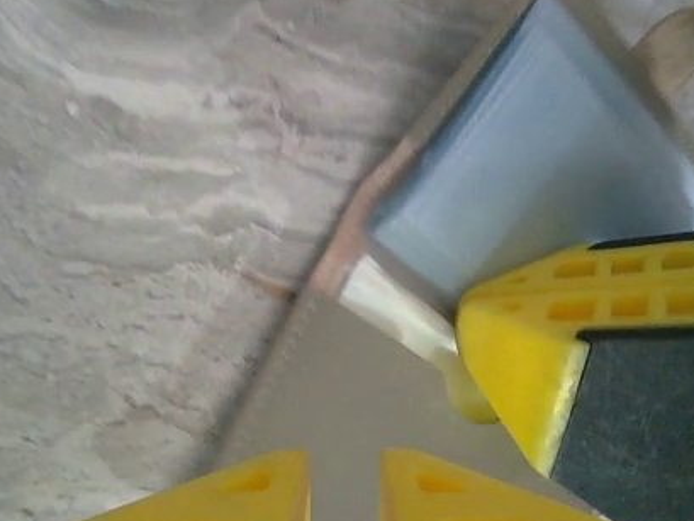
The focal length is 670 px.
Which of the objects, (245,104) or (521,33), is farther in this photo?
(521,33)

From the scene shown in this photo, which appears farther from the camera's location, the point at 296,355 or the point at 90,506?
the point at 296,355

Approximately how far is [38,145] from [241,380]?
63 millimetres

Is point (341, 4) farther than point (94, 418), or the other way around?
point (341, 4)

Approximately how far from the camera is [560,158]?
0.177 m

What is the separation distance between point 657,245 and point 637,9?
10.3cm

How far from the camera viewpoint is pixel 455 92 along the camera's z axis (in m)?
0.168

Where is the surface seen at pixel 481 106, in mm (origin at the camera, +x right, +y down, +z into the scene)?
(33, -38, 163)

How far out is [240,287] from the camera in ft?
0.470

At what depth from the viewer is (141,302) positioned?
0.132 meters

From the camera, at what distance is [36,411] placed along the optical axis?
0.121 meters

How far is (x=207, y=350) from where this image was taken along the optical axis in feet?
0.457

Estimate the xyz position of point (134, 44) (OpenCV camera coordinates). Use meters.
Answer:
(-0.043, -0.043, 0.131)

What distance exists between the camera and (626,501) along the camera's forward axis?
14.2cm

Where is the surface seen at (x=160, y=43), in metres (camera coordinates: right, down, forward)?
(-0.038, -0.045, 0.134)

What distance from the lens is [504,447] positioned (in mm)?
183

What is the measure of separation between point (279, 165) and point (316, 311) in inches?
1.35

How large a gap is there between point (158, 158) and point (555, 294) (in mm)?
93

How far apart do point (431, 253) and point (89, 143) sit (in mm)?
83

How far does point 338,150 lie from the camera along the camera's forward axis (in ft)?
0.517

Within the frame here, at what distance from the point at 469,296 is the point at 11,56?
114 mm
